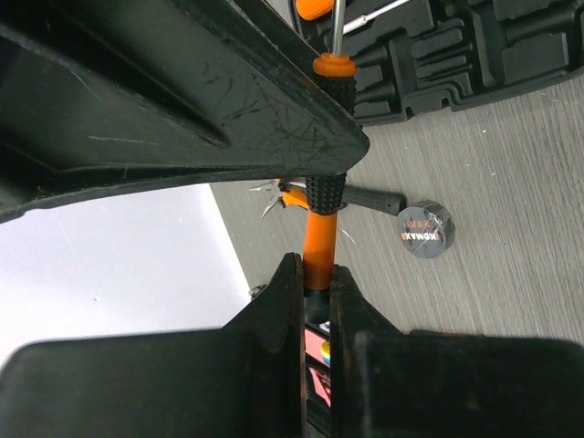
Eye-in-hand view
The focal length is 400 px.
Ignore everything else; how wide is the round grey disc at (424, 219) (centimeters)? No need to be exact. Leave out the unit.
5
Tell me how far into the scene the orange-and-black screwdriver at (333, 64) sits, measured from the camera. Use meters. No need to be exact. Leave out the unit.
0.10
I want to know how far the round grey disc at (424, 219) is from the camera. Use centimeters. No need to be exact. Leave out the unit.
36
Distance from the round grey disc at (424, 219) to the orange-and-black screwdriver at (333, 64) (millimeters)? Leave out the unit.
273
